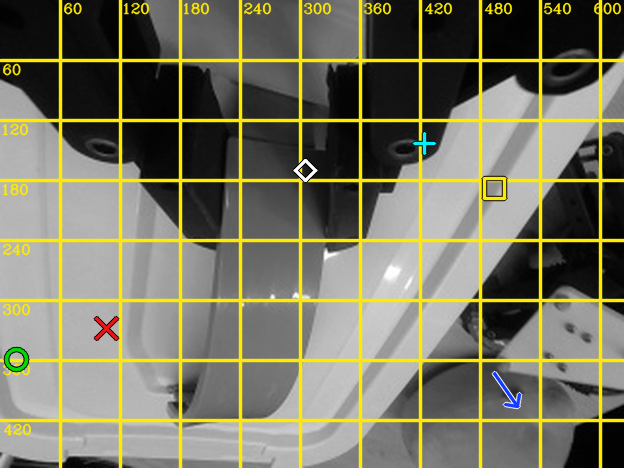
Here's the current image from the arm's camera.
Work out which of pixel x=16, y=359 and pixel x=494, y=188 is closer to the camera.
Pixel x=494, y=188
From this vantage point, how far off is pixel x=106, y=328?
154 millimeters
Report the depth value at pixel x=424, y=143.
65 millimeters
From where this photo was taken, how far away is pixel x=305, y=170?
95 millimeters
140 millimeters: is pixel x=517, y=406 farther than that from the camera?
Yes
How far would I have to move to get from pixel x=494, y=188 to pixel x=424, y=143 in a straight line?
60 millimeters
